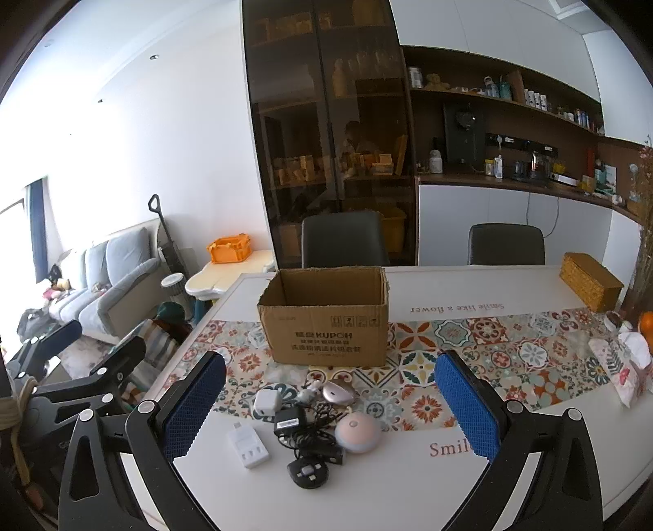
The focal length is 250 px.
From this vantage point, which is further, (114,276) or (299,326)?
(114,276)

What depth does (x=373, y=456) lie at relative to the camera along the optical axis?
1.027ft

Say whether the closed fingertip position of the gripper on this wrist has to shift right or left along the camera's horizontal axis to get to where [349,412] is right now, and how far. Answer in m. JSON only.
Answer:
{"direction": "right", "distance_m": 0.030}

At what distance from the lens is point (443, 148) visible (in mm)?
1312

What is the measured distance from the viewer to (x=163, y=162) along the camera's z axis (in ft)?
5.396

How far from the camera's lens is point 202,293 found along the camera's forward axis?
4.703 feet

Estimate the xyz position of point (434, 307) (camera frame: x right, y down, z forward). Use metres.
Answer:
(0.274, 0.070, 0.624)

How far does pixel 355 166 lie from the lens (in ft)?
4.449

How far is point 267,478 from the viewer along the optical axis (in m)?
0.290

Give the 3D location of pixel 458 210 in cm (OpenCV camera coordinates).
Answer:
(64.3, -35.4, 111.8)

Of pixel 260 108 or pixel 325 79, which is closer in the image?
pixel 325 79

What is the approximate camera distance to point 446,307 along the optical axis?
61.8 centimetres

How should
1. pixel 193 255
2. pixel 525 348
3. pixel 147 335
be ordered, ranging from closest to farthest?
pixel 525 348 < pixel 147 335 < pixel 193 255

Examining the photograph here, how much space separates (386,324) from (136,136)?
2.635m

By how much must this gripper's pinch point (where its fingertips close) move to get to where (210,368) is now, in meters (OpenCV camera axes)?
(-0.053, 0.001, -0.033)

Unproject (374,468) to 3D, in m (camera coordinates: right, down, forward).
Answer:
(0.066, 0.277, 0.294)

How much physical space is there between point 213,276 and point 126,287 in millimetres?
786

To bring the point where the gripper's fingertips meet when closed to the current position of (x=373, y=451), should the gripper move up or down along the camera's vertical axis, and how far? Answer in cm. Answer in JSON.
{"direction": "down", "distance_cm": 22.6}

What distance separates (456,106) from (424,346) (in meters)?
1.481

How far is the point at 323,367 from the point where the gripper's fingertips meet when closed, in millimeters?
393

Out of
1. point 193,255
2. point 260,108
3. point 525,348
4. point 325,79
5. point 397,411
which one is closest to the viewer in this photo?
point 397,411

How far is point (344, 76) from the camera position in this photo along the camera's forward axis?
1001mm

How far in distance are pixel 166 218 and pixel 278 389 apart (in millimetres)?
2149

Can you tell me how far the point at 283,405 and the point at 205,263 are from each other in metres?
1.953

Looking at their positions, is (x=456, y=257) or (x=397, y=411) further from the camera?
(x=456, y=257)

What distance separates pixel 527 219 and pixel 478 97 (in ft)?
2.533

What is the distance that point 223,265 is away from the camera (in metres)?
1.711
